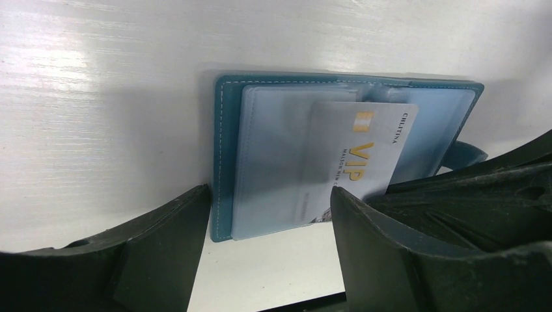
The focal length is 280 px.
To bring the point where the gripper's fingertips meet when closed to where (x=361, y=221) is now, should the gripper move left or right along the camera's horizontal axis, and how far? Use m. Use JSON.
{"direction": "right", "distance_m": 0.032}

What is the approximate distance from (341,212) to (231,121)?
0.207 ft

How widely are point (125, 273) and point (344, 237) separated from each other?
0.08 meters

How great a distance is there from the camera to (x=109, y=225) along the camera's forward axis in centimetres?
14.4

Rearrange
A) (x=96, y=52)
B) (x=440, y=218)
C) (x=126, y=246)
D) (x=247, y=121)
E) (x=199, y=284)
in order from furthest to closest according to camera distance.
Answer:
1. (x=199, y=284)
2. (x=440, y=218)
3. (x=247, y=121)
4. (x=96, y=52)
5. (x=126, y=246)

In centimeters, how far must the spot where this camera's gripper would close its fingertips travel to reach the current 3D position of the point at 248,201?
1.4

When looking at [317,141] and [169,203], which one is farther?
[317,141]

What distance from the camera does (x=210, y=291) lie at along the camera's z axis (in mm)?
205

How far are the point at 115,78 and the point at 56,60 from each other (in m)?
0.02

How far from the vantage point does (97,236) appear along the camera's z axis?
81 mm

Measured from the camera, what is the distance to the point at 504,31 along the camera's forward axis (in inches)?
6.07

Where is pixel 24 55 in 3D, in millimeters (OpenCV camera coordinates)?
(-86, -35, 94)

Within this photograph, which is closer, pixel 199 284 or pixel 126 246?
pixel 126 246

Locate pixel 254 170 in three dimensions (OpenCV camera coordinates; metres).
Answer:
(-0.013, 0.006, 0.140)

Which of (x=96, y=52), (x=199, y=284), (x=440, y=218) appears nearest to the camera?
(x=96, y=52)

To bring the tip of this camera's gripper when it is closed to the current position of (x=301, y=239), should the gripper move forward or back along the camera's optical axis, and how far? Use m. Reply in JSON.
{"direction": "forward", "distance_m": 0.054}

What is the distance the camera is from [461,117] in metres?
0.17

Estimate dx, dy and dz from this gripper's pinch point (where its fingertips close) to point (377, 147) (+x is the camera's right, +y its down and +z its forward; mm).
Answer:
(57, -23, 1)

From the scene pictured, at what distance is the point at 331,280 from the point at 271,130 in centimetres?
18.2

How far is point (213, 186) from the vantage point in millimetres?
148

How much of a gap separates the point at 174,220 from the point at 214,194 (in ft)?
0.17

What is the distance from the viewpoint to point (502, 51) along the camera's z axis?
162 millimetres

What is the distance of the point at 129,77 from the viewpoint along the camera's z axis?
108 mm

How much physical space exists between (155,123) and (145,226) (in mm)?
51

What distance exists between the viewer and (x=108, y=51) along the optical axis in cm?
10.1

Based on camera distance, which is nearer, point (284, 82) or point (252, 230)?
point (284, 82)

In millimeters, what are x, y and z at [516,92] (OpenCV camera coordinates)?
(158, -45, 187)
